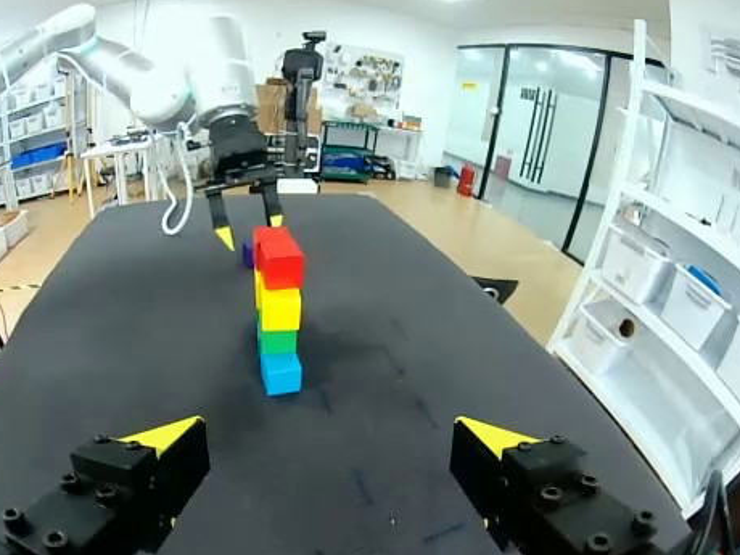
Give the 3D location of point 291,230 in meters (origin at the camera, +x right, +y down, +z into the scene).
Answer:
(-0.139, -0.085, 0.598)

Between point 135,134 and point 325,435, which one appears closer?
point 325,435

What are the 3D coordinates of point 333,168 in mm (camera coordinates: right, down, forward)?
(-458, -1452, 4317)

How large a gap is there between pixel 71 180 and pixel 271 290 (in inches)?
174.52

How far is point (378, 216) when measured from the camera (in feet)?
2.441

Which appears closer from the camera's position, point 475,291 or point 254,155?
point 254,155

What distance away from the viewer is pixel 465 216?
3.769m

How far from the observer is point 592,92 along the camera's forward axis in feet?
8.883

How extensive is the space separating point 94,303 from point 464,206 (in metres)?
4.249

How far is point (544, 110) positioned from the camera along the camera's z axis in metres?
3.417

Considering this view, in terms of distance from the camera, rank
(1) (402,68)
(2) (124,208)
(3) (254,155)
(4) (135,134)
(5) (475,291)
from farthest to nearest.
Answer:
(1) (402,68) → (4) (135,134) → (2) (124,208) → (5) (475,291) → (3) (254,155)

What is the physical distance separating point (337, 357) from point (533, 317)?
2069 mm

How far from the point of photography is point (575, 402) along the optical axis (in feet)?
1.041

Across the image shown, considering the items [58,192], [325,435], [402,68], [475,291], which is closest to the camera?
[325,435]

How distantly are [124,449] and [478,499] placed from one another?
0.328 feet

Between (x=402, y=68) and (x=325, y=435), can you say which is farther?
(x=402, y=68)

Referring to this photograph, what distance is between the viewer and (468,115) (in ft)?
15.281

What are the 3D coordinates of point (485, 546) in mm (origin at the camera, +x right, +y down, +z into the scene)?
(88, 188, 175)

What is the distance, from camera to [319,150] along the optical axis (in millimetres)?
4049

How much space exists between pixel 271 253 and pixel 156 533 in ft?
0.713

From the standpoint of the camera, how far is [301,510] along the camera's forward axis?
187mm

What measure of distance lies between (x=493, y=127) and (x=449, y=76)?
1200 millimetres

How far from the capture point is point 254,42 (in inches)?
132.55
